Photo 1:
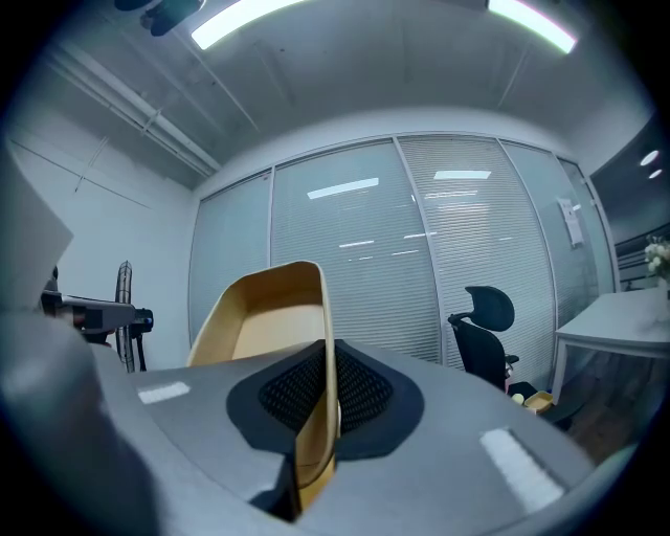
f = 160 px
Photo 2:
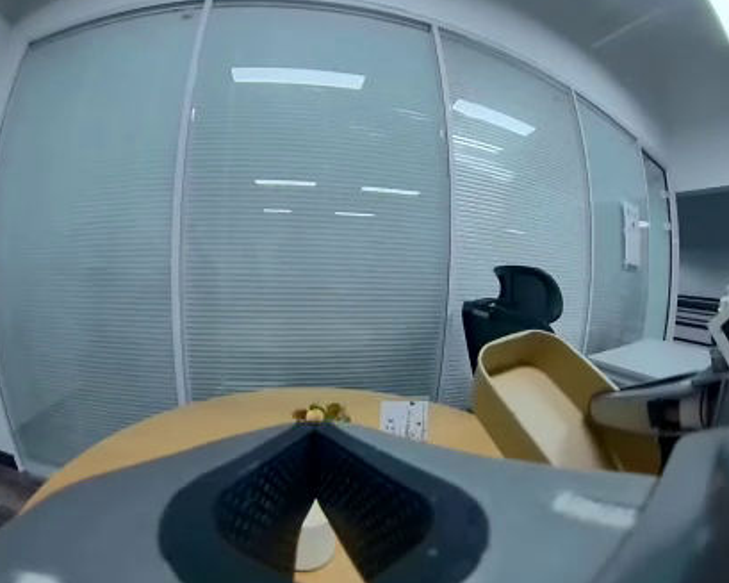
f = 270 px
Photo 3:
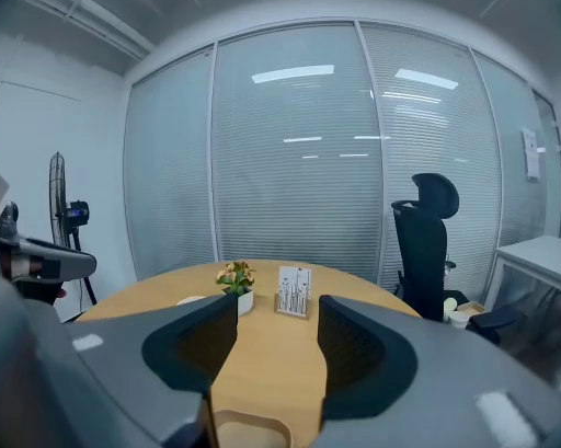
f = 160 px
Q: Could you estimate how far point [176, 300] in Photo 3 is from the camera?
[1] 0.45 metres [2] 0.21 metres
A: 1
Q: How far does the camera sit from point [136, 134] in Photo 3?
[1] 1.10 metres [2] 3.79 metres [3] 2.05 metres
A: 1
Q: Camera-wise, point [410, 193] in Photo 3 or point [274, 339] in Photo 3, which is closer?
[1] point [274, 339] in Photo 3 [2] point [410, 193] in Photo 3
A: 1
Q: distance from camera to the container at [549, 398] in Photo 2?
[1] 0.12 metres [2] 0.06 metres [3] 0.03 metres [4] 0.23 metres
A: 4
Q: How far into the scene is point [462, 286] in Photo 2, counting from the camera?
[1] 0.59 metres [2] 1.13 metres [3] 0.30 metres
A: 2
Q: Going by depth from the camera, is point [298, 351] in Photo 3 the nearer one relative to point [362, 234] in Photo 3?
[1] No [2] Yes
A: 2
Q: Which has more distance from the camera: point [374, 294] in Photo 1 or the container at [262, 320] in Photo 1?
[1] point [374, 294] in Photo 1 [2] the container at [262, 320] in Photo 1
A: 1
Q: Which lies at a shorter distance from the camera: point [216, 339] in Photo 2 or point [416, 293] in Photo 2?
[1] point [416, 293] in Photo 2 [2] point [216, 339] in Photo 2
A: 2
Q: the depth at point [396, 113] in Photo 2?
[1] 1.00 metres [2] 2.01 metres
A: 1
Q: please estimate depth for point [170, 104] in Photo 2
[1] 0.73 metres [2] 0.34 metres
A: 1
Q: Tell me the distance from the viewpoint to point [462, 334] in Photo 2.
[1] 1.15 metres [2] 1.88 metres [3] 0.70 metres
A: 1
